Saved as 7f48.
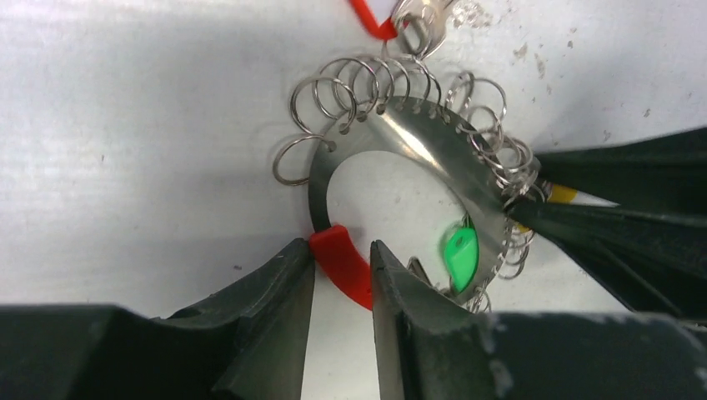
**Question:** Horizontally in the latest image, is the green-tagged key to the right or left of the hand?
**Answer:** right

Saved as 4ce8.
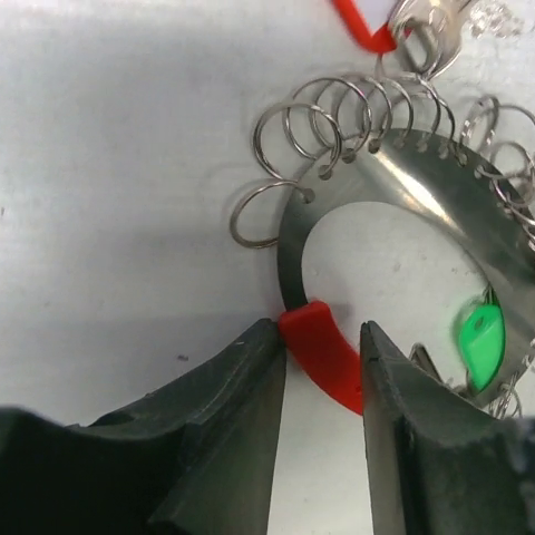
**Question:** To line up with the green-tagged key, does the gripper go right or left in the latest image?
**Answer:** right

